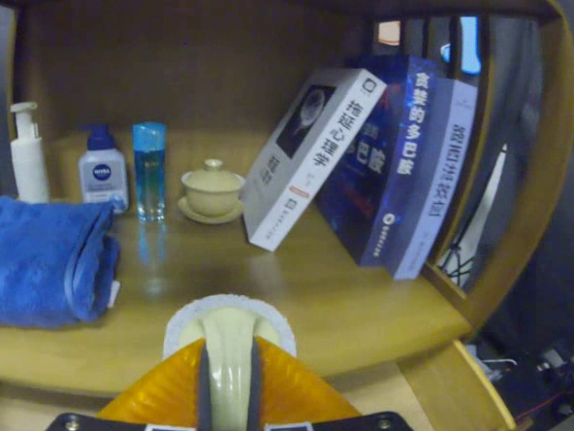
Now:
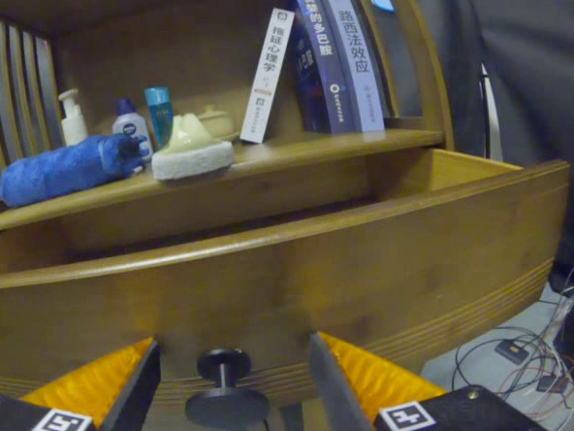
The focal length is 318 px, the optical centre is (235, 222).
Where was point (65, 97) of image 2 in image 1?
[20, 110]
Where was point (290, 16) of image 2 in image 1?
[379, 88]
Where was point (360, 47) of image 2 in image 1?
[449, 183]
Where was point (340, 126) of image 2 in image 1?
[371, 260]
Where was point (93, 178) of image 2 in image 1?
[57, 322]
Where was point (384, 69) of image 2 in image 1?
[456, 215]
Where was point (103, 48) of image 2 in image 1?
[90, 31]
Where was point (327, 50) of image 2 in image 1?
[406, 168]
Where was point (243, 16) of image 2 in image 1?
[296, 33]
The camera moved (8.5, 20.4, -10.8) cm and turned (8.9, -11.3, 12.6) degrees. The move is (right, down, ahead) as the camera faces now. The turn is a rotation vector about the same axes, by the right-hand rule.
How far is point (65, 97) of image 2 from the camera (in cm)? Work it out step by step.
In image 1: (20, 110)
Lens distortion: too large to triangulate
Depth ≈ 46.2 cm
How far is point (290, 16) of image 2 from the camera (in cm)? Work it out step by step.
In image 1: (379, 88)
Lens distortion: too large to triangulate
Depth ≈ 37.5 cm
